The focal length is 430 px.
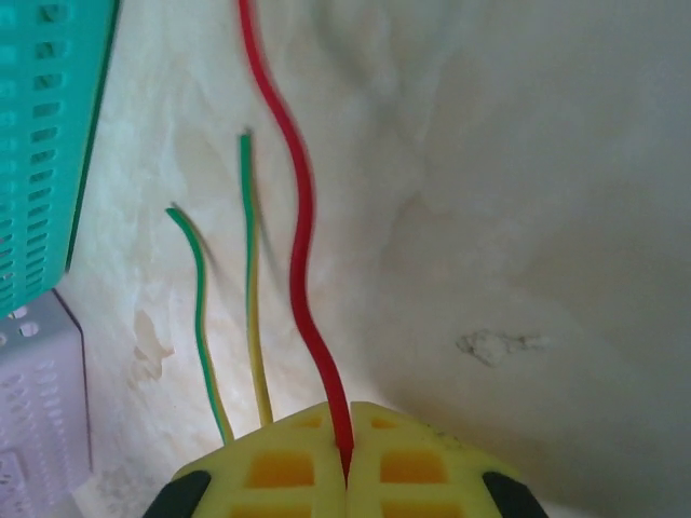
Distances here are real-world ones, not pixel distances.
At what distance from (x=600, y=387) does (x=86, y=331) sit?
0.862 ft

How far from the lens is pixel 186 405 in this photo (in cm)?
18.2

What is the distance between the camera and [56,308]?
25.1 centimetres

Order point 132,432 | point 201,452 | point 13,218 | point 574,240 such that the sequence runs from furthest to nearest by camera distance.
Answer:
point 132,432
point 201,452
point 13,218
point 574,240

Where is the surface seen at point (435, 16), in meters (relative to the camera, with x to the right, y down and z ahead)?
(0.014, -0.038, 0.064)

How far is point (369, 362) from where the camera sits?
0.098 m

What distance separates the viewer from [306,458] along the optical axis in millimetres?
70

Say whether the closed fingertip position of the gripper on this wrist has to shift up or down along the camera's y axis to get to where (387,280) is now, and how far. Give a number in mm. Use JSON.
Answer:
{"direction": "up", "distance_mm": 32}

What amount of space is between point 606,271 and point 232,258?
92mm

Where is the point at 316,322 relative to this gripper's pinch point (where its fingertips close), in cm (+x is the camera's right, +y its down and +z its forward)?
(-0.8, -2.1, 1.3)

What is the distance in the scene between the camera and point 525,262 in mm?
67

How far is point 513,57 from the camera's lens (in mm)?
59

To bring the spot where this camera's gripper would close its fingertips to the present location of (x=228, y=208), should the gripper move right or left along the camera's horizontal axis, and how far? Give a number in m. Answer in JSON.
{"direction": "left", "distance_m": 0.032}

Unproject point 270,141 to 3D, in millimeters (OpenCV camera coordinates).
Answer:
(-17, -27, 96)

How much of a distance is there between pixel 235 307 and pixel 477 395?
7.6cm

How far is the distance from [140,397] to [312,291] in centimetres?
16.5

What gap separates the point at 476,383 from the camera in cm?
8.1

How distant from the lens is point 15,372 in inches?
8.88

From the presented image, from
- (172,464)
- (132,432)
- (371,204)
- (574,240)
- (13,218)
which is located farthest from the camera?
(132,432)

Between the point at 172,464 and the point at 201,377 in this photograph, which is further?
the point at 172,464

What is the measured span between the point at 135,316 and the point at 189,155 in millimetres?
99

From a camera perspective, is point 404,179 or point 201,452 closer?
point 404,179

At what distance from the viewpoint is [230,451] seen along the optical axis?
70 mm

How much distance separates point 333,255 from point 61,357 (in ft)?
0.763

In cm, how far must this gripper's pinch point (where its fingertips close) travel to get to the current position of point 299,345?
2.8

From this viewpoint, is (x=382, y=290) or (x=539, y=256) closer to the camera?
(x=539, y=256)

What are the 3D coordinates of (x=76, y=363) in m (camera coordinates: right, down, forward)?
(-0.168, 0.062, 0.263)
